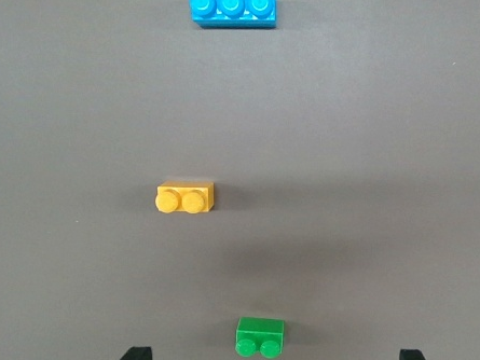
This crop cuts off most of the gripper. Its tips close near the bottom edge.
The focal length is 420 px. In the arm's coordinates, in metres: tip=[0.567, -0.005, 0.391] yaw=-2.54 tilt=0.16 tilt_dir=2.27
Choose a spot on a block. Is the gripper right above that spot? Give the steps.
Block: pixel (230, 8)
Going straight down, the gripper lands at: (291, 172)
Offset right in the picture ≈ -0.061 m
Offset up in the picture ≈ 0.195 m
Picture right, in the arm's axes = (cos(yaw), sin(yaw)) = (cos(-2.54), sin(-2.54)) = (-0.824, -0.566)
Picture up, in the arm's axes = (-sin(yaw), cos(yaw)) = (0.566, -0.824)
Move = offset right * picture right + offset up * picture up = -0.061 * (-0.824, -0.566) + 0.195 * (0.566, -0.824) = (0.161, -0.126) m
New position = tip + move = (0.567, -0.005) + (0.161, -0.126) = (0.728, -0.131) m
Length of the move = sqrt(0.161^2 + (-0.126)^2) = 0.204 m
Lined up (within 0.02 m)? 0.204 >= 0.02, so no
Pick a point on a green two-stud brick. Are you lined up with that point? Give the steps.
Green two-stud brick: pixel (261, 335)
Going straight down, the gripper lands at: (291, 172)
Offset right in the picture ≈ -0.045 m
Offset up in the picture ≈ -0.213 m
Picture right, in the arm's axes = (cos(yaw), sin(yaw)) = (cos(-2.54), sin(-2.54)) = (-0.824, -0.566)
Picture up, in the arm's axes = (-sin(yaw), cos(yaw)) = (0.566, -0.824)
Move = offset right * picture right + offset up * picture up = -0.045 * (-0.824, -0.566) + (-0.213) * (0.566, -0.824) = (-0.083, 0.201) m
New position = tip + move = (0.567, -0.005) + (-0.083, 0.201) = (0.484, 0.196) m
Length of the move = sqrt((-0.083)^2 + 0.201^2) = 0.217 m
Lined up (within 0.02 m)? 0.217 >= 0.02, so no
